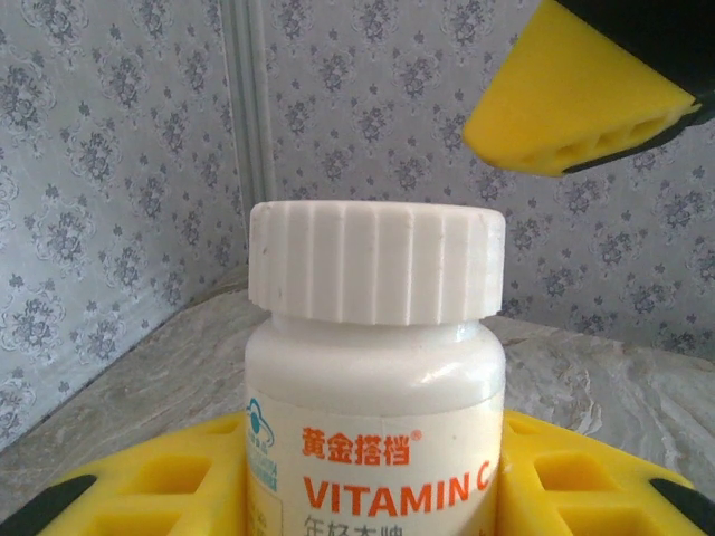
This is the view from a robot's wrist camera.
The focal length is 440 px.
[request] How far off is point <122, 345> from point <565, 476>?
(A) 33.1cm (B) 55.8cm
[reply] (B) 55.8cm
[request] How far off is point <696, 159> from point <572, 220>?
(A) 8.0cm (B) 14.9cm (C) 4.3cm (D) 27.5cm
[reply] (B) 14.9cm
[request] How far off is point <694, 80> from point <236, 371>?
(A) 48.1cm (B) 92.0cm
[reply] (A) 48.1cm
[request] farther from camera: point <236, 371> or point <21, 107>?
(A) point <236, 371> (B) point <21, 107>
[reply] (A) point <236, 371>
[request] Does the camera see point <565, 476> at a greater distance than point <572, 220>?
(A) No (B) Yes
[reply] (A) No
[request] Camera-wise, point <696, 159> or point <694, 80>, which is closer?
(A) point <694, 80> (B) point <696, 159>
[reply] (A) point <694, 80>
